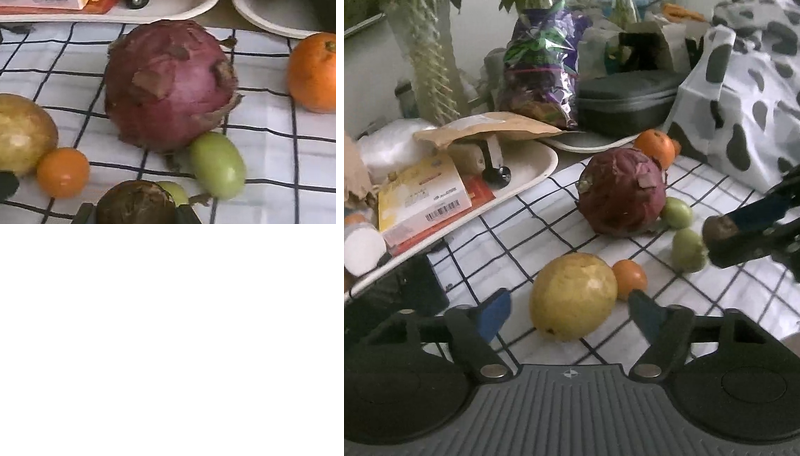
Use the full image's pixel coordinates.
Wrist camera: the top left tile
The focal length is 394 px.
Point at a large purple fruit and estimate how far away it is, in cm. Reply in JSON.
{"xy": [169, 90], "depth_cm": 19.7}
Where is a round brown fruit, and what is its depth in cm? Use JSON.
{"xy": [134, 217], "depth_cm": 13.9}
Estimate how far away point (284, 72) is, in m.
0.279
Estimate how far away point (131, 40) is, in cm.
21.3
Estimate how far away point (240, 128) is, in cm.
24.6
